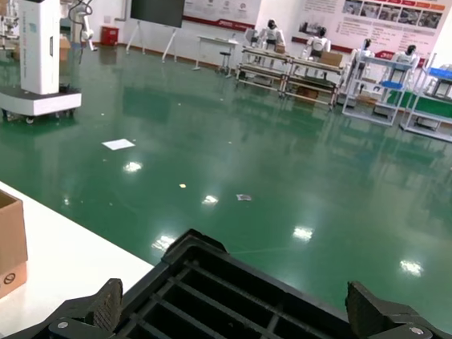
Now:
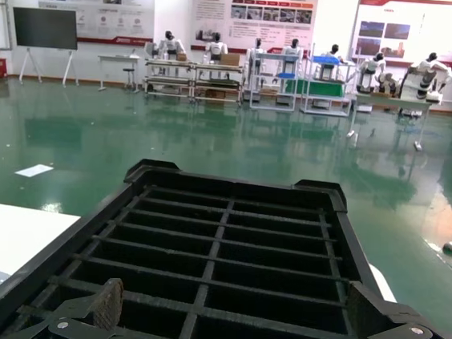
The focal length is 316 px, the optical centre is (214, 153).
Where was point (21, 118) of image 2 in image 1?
[121, 86]
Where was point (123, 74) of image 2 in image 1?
[219, 57]
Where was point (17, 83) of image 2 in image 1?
[124, 52]
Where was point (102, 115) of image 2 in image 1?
[190, 96]
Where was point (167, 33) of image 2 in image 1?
[270, 21]
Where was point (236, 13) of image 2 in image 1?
[349, 8]
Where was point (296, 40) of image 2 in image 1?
[413, 46]
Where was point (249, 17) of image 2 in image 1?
[363, 13]
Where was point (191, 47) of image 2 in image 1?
[292, 39]
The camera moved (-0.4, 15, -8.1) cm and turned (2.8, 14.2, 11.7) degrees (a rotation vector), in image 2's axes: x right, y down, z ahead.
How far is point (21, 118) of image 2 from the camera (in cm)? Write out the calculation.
In image 1: (121, 86)
Lens distortion: small
Without the rotation = (121, 86) rotated by (-2.8, -14.2, -11.7) degrees = (17, 126)
Parallax in y = 126 - 118 = 8 px, too small to triangulate
Depth by eye ≈ 450.0 cm
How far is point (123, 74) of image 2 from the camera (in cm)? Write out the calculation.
In image 1: (219, 57)
Lens distortion: small
Without the rotation = (219, 57) rotated by (-2.8, -14.2, -11.7) degrees = (122, 80)
Parallax in y = 80 - 74 = 6 px, too small to triangulate
Depth by eye ≈ 729.5 cm
